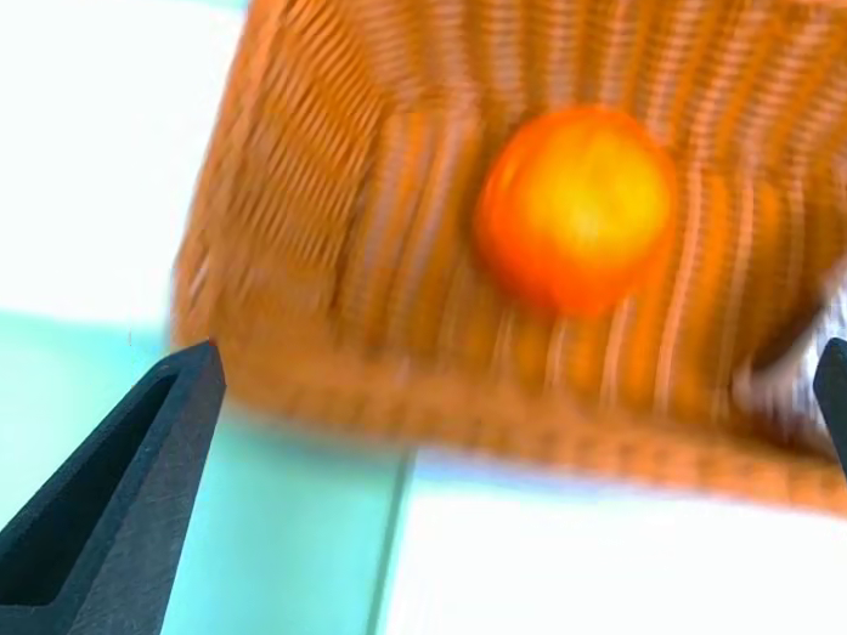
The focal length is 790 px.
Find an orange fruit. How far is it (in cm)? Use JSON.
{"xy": [574, 208], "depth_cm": 28.8}
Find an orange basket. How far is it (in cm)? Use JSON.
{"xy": [839, 95], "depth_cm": 31.5}
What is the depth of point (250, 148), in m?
0.28
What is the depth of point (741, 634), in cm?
32.8
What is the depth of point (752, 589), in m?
0.33
